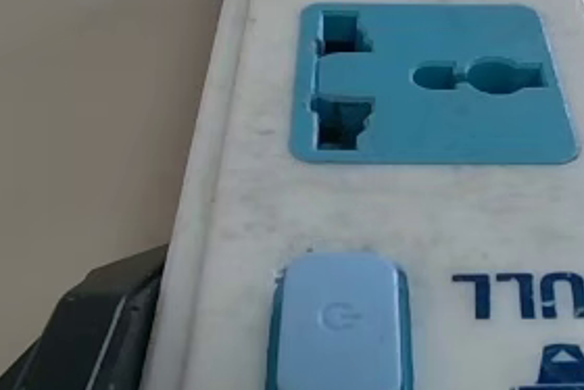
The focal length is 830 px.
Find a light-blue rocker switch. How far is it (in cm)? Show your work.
Pixel: (338, 349)
Endpoints: (270, 350), (407, 350)
Span in pixels = 407 - 270 = 137 px
Actual span ≈ 1.2 cm
Distance = focal length × actual span / span in pixels = 830 × 1.2 / 137 = 7.3 cm
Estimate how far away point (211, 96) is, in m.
0.104
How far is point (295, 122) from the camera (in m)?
0.096
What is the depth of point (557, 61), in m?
0.104
